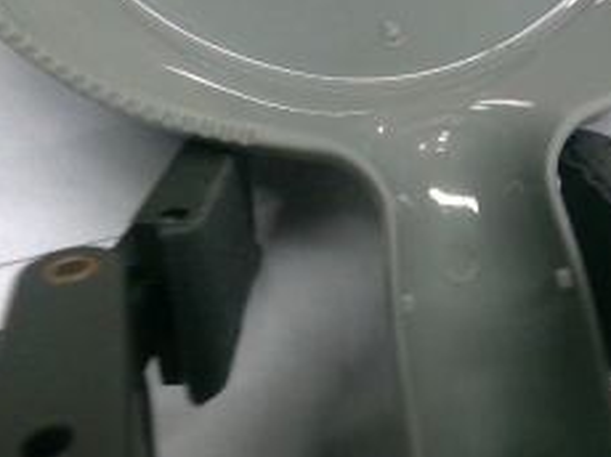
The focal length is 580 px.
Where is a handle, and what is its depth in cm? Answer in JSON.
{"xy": [514, 423], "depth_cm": 8.7}
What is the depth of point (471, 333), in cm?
9.2
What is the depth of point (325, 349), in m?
0.110
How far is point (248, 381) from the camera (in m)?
0.108
